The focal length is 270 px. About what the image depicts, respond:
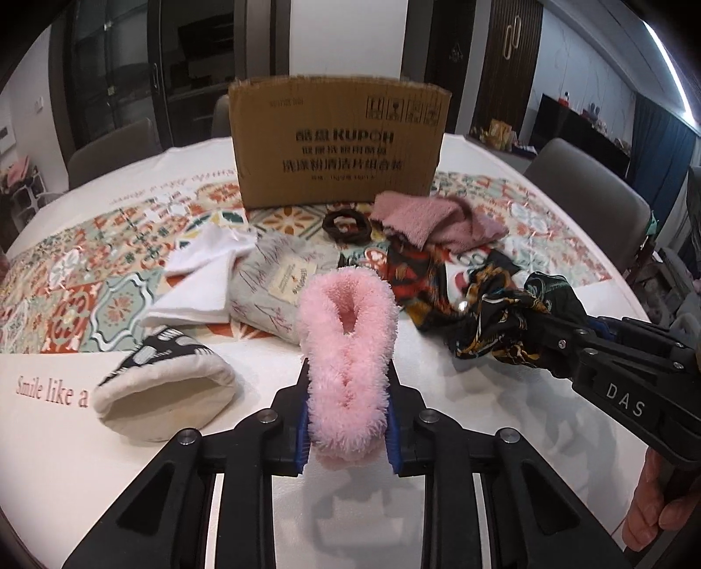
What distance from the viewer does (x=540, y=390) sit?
6.60 inches

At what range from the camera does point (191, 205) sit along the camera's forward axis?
31.4 centimetres

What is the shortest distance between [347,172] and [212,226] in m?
0.160

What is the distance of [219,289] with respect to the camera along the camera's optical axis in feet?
0.640

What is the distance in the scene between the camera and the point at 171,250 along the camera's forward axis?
0.252 m

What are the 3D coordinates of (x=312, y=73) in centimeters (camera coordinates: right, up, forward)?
(-17.9, 115.0, 102.0)

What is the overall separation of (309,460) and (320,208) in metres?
0.265

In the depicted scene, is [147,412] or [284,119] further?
[284,119]

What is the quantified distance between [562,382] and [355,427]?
0.207m

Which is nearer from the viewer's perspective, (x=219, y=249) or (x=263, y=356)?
(x=263, y=356)

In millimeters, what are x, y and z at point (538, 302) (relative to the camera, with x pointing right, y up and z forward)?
(121, -3, 140)

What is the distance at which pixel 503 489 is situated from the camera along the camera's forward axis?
0.163 ft

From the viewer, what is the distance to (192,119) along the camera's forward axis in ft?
7.683

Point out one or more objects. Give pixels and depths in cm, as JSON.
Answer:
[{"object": "open cardboard box", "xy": [340, 145], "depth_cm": 25.1}, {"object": "brown scrunchie", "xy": [346, 226], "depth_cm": 28.4}, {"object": "black-and-white lined pouch", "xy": [167, 394], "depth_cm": 12.9}, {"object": "white cloth", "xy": [202, 280], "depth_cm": 19.8}, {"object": "grey pouch", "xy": [281, 285], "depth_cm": 20.1}, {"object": "dusty-pink towel", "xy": [434, 219], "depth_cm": 24.9}]

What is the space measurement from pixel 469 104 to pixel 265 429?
3001 mm

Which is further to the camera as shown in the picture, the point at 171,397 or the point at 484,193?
the point at 484,193

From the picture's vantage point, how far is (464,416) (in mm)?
157

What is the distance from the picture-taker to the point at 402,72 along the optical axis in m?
2.802
